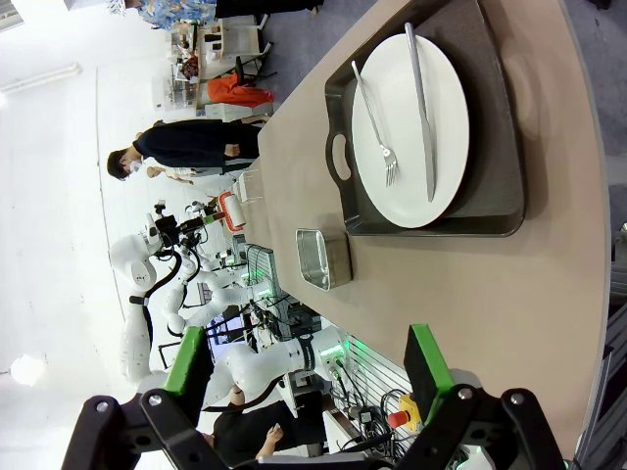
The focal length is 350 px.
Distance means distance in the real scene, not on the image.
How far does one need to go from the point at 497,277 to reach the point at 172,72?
488.2 cm

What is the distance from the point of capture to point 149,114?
455.4 cm

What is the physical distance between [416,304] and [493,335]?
0.156m

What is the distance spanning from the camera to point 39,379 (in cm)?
362.4

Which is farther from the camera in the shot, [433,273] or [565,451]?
[433,273]

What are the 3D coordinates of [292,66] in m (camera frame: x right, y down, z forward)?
(-0.215, -1.695, 3.157)

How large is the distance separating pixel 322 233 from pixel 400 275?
0.647 feet

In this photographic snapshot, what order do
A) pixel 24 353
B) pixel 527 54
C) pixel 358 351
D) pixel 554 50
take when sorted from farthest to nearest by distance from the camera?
pixel 24 353 > pixel 358 351 > pixel 527 54 > pixel 554 50

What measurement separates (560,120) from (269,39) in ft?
13.787

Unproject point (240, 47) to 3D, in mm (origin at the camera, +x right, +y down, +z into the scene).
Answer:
(-882, -2305, 3739)

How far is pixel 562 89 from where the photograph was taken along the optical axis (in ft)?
0.786

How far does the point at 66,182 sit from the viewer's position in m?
4.055

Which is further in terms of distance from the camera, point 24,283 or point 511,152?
point 24,283

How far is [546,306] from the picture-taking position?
30.0 cm

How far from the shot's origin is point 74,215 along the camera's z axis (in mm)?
4097

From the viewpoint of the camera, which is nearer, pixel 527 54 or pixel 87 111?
pixel 527 54

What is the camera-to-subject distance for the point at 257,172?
2.236m

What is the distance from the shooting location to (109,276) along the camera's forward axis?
167.31 inches

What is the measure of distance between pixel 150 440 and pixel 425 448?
0.263ft

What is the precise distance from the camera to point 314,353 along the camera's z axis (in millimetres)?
1170

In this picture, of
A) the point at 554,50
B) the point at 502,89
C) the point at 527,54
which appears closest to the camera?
the point at 554,50

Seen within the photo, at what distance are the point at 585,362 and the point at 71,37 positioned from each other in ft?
19.650

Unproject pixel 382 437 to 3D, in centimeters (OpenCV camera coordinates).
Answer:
(18.6, 53.8, 85.8)
